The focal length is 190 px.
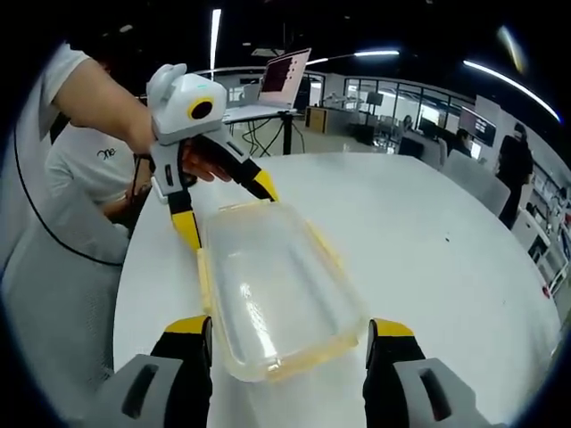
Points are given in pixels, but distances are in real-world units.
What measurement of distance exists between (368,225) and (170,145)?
32.5cm

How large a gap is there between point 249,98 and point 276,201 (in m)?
5.939

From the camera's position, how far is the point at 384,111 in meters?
4.013

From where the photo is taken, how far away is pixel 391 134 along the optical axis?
394.2 cm

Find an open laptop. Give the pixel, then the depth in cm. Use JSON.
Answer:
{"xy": [285, 77], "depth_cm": 51.9}

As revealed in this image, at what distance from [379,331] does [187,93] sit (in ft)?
0.762

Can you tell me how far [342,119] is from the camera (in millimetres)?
4119

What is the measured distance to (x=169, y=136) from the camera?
0.487 ft

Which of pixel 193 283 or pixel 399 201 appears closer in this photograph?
pixel 193 283

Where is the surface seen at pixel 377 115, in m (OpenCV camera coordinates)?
(2.572, -3.193, 4.145)

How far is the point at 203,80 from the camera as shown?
0.130 metres

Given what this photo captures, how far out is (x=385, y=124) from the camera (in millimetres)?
4006

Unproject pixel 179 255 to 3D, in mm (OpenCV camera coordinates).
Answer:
(-158, 40, 245)

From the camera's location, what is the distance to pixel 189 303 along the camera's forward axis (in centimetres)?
18.9

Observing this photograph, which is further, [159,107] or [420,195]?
[420,195]

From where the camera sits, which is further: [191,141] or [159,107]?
[191,141]

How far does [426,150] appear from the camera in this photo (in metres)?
2.745

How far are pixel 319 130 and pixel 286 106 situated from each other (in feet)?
14.293
